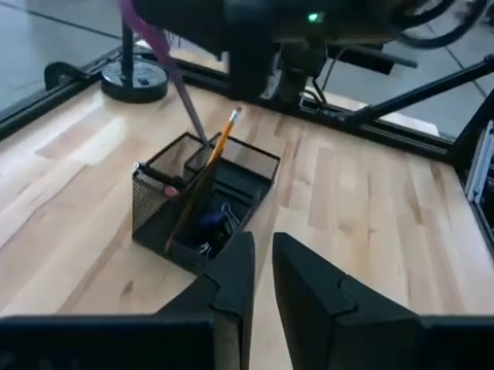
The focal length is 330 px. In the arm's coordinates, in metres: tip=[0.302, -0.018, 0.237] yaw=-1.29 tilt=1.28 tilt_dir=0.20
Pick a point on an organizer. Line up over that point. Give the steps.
Organizer: pixel (201, 206)
Spot straight below the gripper: below the picture
Offset right in the picture ≈ -0.004 m
Offset up in the picture ≈ 0.248 m
Picture right, in the arm's axes = (cos(yaw), sin(yaw)) = (cos(-1.29), sin(-1.29)) = (0.277, -0.961)
Picture up, in the arm's axes = (-sin(yaw), cos(yaw)) = (0.961, 0.277)
Move = offset right × picture right + offset up × picture up = -0.004 × (0.277, -0.961) + 0.248 × (0.961, 0.277) = (0.237, 0.073) m
Goal = tip + move = (0.302, -0.018) + (0.237, 0.073) = (0.539, 0.055) m
Distance to move = √(0.237² + 0.073²) = 0.248 m
Lined up before moving (within 0.02 m)? 0.248 ≥ 0.02, so no
